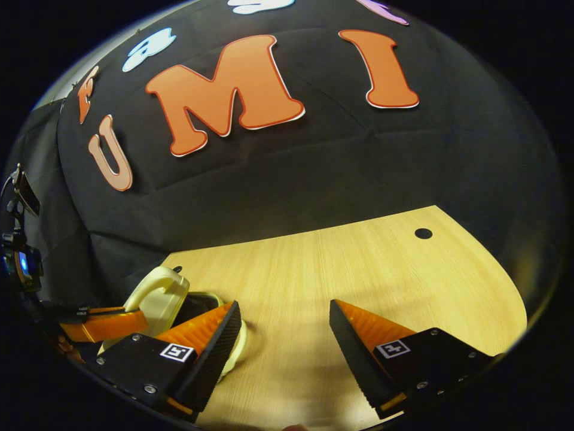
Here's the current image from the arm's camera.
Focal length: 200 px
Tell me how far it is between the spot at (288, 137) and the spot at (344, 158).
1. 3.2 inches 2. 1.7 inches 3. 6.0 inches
3

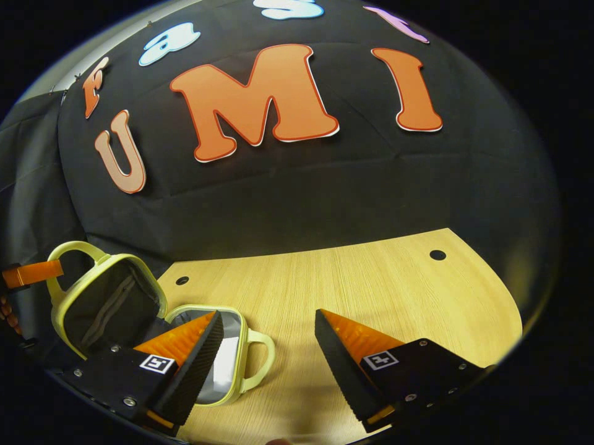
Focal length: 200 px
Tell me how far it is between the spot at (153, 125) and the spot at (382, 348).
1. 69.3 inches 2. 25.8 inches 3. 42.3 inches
2

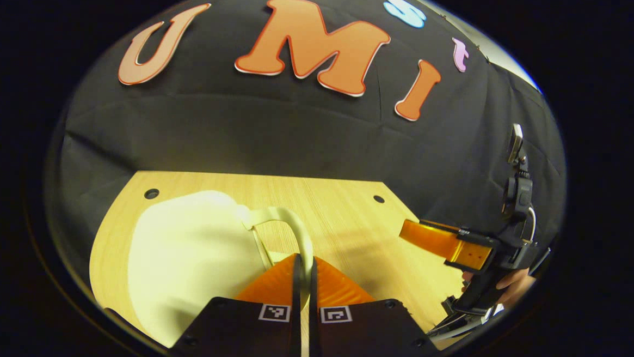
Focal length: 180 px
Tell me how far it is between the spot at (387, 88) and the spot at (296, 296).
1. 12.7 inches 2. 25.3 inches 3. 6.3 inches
2

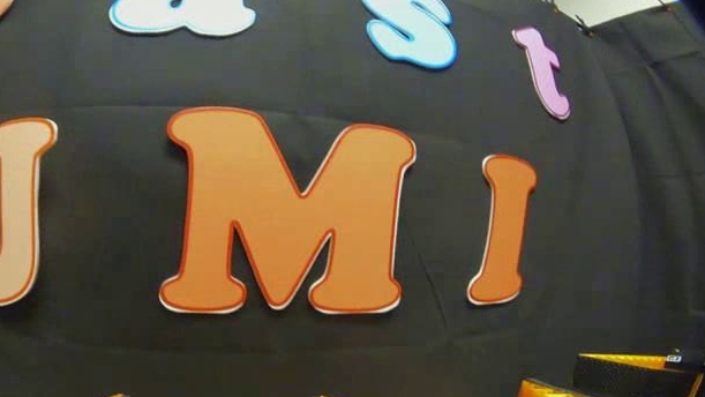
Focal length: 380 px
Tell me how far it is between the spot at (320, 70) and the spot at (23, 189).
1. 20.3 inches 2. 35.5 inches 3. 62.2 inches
1

